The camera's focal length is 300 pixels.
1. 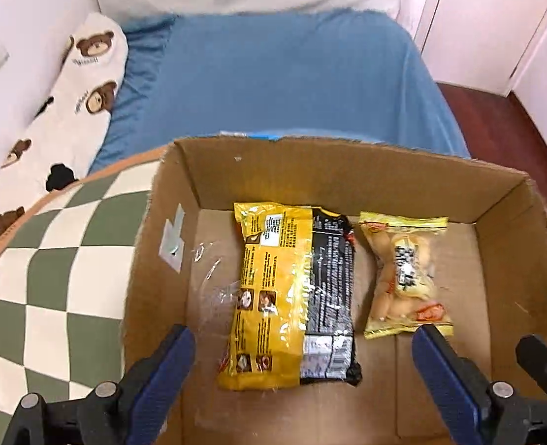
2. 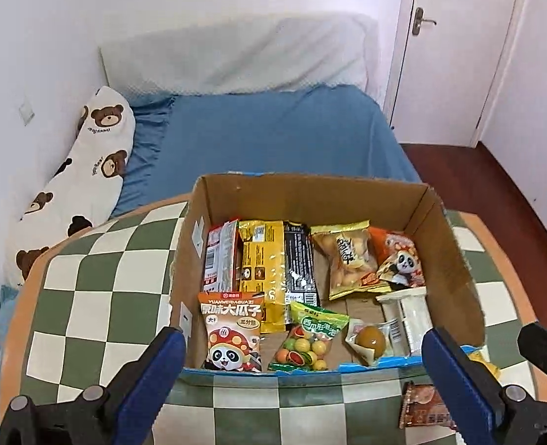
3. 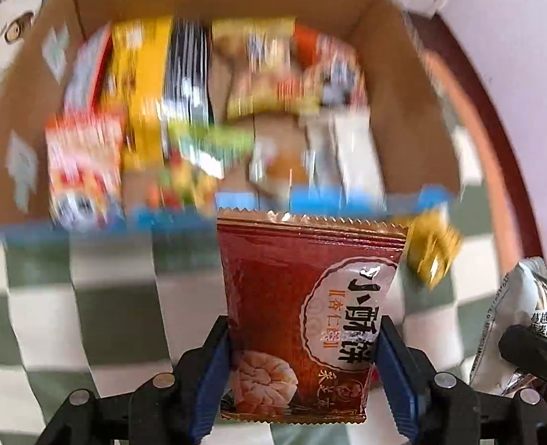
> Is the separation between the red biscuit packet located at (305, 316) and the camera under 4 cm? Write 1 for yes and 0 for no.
0
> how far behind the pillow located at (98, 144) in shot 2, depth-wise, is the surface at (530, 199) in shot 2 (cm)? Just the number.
40.3
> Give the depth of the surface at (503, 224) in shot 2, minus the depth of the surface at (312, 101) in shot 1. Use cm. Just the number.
63.9
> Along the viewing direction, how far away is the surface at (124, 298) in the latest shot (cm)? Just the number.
28.7
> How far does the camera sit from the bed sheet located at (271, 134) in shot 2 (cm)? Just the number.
125.8
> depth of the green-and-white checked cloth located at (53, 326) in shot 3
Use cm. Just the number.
25.6
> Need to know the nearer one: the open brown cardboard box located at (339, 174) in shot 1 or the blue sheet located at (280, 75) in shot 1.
open brown cardboard box
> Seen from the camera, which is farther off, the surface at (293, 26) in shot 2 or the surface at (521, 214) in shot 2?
surface at (521, 214) in shot 2
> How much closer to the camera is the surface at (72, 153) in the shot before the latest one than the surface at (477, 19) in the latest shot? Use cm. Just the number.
23.6
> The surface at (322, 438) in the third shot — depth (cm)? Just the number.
28.8
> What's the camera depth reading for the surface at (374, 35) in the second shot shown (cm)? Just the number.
139.6
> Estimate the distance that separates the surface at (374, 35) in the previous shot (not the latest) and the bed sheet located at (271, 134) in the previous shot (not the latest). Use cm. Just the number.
89.3
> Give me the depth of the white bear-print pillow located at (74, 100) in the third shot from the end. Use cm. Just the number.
82.4
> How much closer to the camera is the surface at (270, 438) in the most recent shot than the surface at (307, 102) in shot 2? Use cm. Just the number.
115.6
